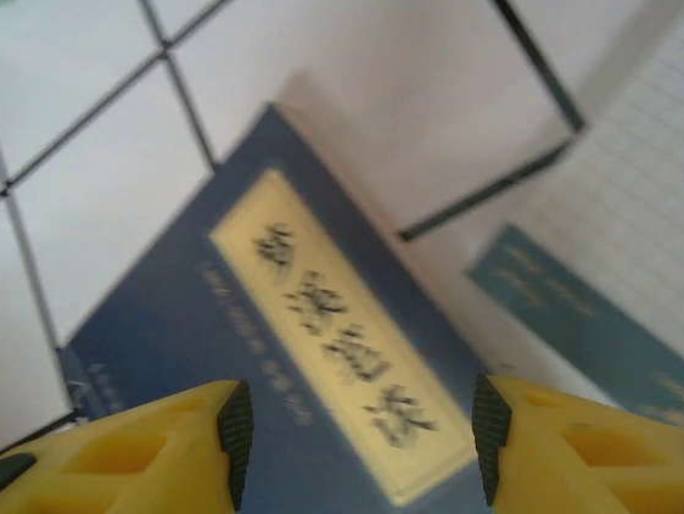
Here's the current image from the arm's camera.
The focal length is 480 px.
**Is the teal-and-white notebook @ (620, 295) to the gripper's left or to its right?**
right

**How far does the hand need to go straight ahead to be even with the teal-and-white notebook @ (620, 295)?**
0.015m

